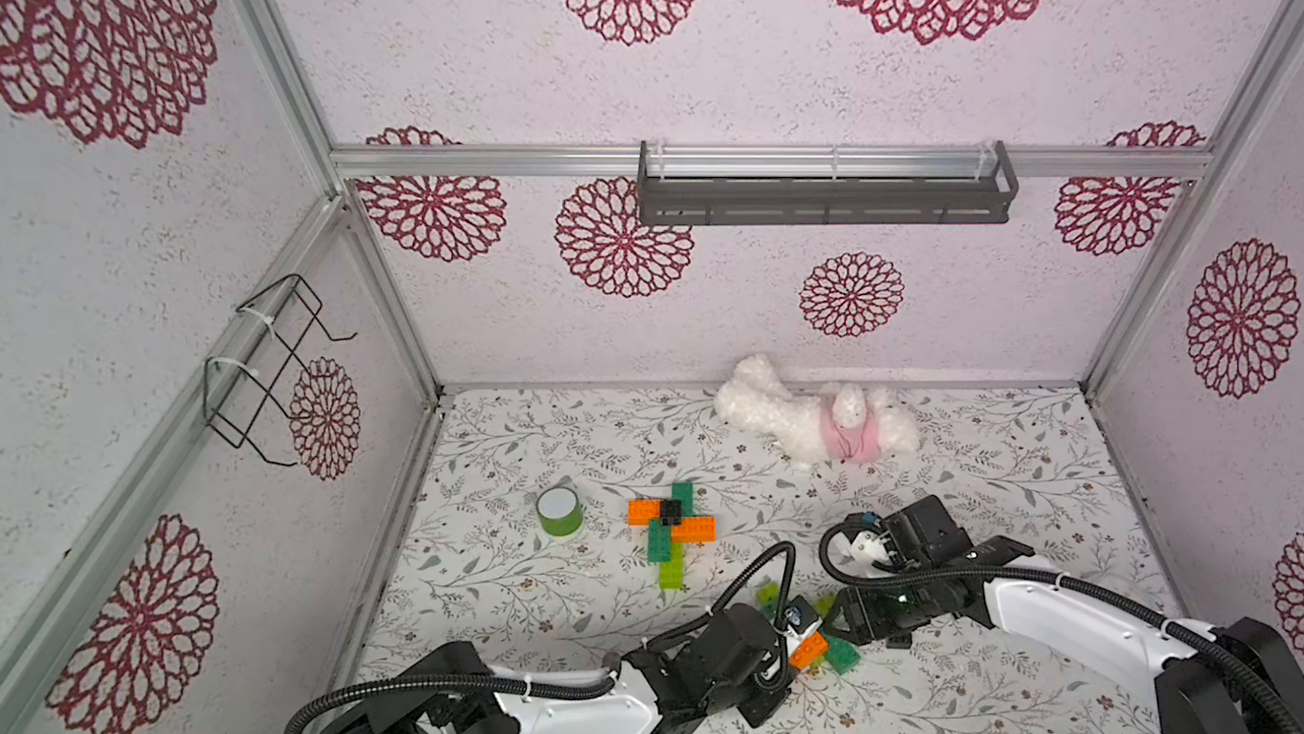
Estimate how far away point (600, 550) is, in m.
1.030
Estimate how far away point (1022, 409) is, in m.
1.214
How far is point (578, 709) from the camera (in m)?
0.536
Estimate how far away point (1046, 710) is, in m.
0.879
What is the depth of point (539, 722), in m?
0.493
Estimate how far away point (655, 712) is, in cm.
60.7
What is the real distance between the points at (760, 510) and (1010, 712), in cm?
43.6
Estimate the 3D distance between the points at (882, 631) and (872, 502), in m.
0.330
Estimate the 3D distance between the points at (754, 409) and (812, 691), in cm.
41.2
